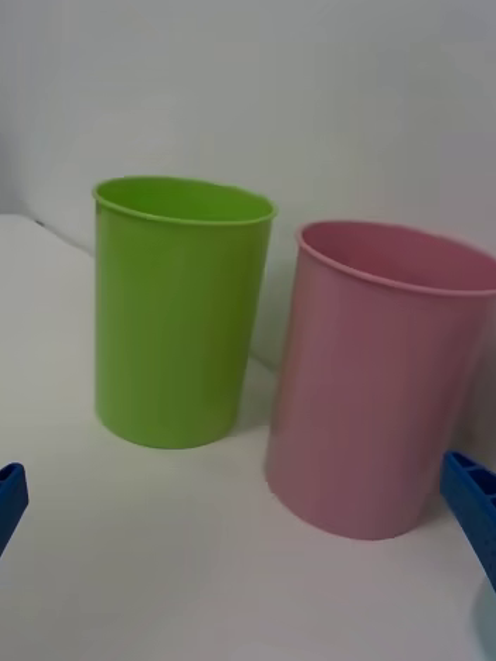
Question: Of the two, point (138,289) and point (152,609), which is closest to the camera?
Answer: point (152,609)

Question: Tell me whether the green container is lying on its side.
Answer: No, it's upright.

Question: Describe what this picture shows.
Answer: A green and a pink bin-like container stand side by side on a pale surface near a plain wall, with blue gripper fingers at the edges of the view.

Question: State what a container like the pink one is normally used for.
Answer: Holding trash or other items

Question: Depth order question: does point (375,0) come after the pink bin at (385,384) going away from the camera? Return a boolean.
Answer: true

